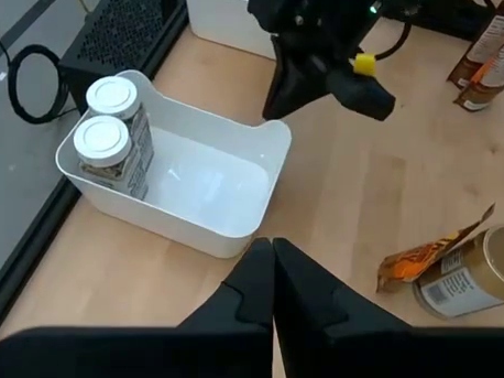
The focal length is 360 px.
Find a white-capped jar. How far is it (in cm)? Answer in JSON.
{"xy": [114, 100], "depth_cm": 31.2}
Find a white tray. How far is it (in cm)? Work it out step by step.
Pixel: (219, 157)
Opposite edges: (144, 227), (189, 106)
Size in pixels = sqrt((189 - 144)**2 + (227 - 106)**2) = 129 px
Physical size ~ 14.3 cm
Depth = focal length * physical size / size in pixels = 360 * 14.3 / 129 = 39.9 cm
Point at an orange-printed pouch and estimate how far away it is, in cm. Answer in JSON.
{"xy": [403, 266], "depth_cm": 32.7}
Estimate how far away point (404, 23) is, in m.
0.580
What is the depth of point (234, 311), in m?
0.064
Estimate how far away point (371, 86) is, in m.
0.270
